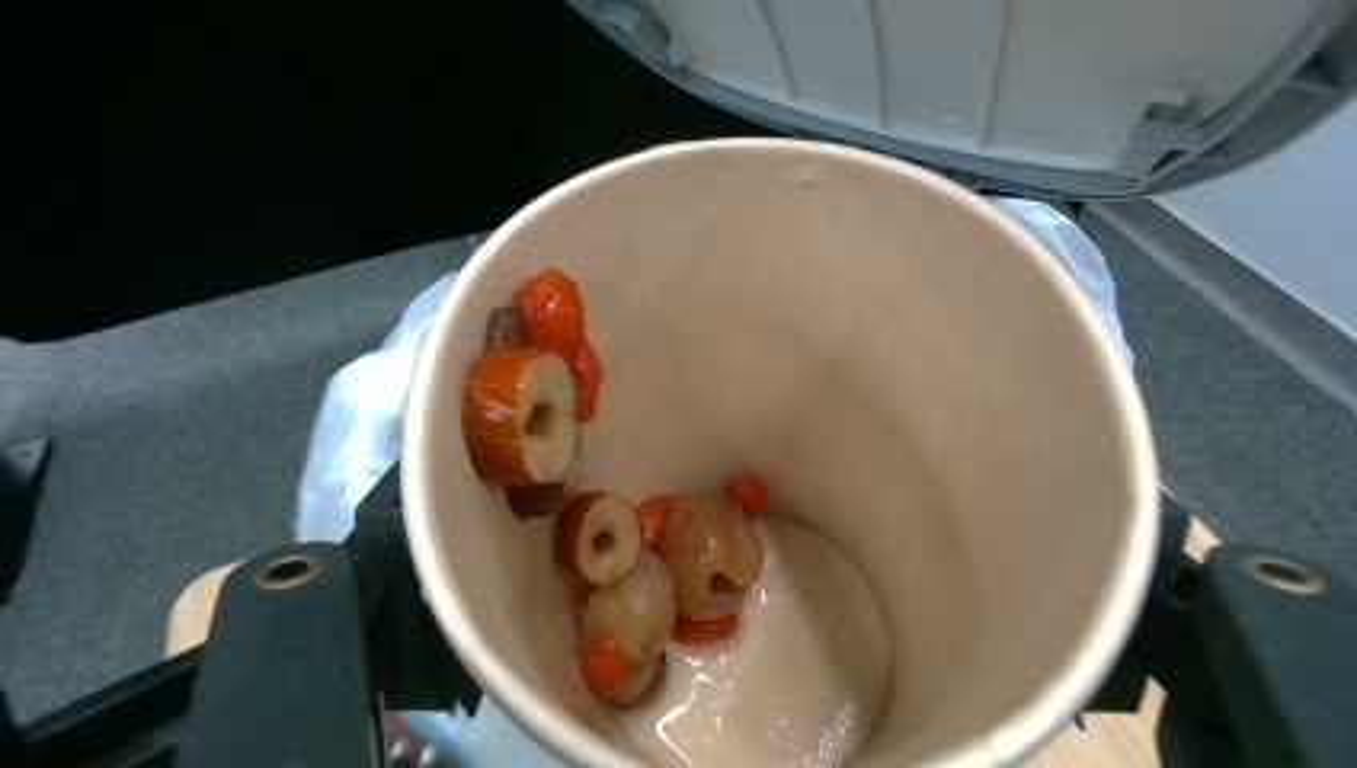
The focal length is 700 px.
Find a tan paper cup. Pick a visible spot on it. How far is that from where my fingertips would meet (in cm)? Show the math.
Where the fingertips would meet: at (731, 424), depth ≈ 11.2 cm
Tan paper cup: at (859, 353), depth ≈ 11.9 cm
Ahead = object depth − fingertip depth = 11.9 − 11.2 = 0.7 cm
Right of the fingertips ≈ 2.2 cm
Down from the fingertips ≈ -1.2 cm
Total distance = √(ahead² + right² + down²) = √(0.7² + 2.2² + (-1.2)²) = 2.6 cm
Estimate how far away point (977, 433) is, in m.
0.096
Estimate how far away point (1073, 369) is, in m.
0.079
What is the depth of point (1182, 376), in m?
1.284
